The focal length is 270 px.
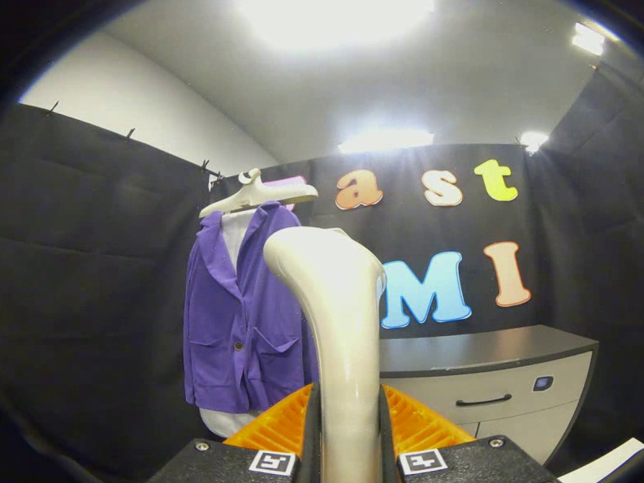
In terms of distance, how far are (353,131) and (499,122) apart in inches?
71.67

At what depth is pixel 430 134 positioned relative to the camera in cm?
291.0

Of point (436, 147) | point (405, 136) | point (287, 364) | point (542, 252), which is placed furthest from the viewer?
point (405, 136)

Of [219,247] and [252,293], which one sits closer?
[252,293]

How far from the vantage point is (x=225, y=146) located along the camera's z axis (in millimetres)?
2592

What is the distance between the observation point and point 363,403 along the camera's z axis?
10.0cm

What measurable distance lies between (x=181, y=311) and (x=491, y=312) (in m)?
1.364

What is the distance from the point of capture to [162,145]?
164.6 centimetres

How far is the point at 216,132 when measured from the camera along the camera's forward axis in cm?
245.0

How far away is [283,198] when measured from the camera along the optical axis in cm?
69.9

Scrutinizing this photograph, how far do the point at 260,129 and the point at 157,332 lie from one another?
9.851 feet

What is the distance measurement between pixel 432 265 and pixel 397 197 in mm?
410

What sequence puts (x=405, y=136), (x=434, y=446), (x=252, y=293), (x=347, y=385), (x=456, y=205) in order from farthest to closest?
(x=405, y=136)
(x=456, y=205)
(x=252, y=293)
(x=347, y=385)
(x=434, y=446)

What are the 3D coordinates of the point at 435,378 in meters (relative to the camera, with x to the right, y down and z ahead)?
(0.214, 0.297, 0.409)

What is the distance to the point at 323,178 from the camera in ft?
4.532

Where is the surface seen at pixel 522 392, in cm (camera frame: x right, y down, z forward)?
(38.6, 32.6, 32.2)

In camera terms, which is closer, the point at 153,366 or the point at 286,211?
the point at 286,211

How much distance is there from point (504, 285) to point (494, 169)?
65.8 centimetres

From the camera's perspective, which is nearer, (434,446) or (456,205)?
(434,446)

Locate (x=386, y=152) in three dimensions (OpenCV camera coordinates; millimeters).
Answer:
(337, -564, 1343)

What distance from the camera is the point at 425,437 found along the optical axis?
6.5 centimetres

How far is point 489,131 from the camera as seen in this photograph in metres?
2.554

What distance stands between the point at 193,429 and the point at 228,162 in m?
2.665
